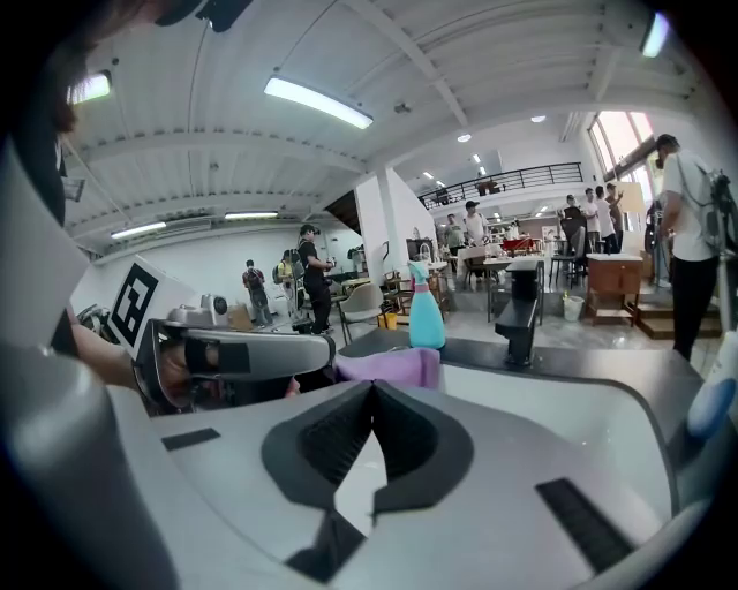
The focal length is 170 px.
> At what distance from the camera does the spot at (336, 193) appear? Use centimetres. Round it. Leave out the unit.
343
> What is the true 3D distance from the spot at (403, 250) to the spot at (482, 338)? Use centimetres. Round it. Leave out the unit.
189
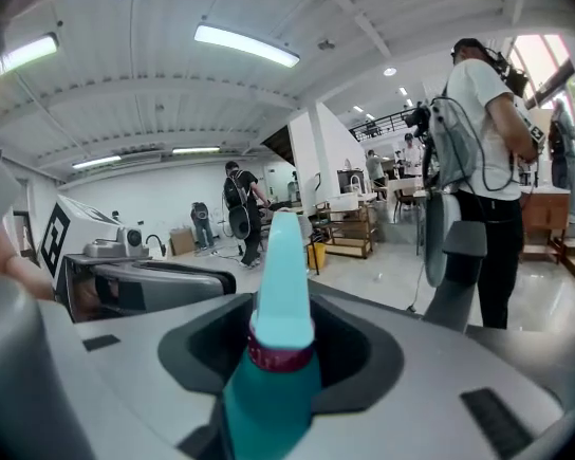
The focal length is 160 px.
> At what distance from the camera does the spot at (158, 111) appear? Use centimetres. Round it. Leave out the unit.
180
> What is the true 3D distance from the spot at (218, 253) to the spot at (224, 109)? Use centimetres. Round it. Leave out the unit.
305
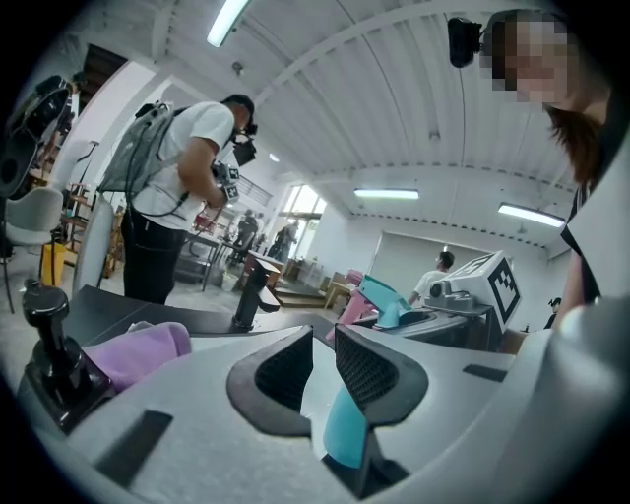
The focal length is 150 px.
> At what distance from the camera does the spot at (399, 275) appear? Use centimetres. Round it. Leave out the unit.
364
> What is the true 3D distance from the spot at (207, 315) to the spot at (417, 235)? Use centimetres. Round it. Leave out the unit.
424
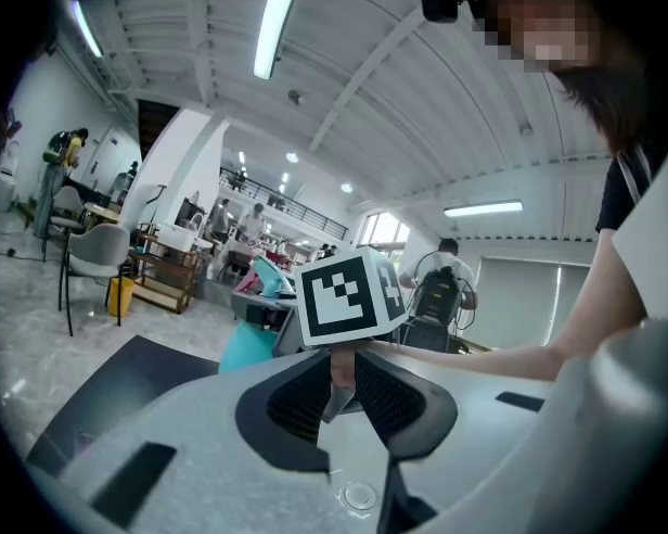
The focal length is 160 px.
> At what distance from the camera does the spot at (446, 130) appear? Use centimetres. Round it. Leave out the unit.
129
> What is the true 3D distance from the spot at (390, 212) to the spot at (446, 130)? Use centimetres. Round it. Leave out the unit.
194
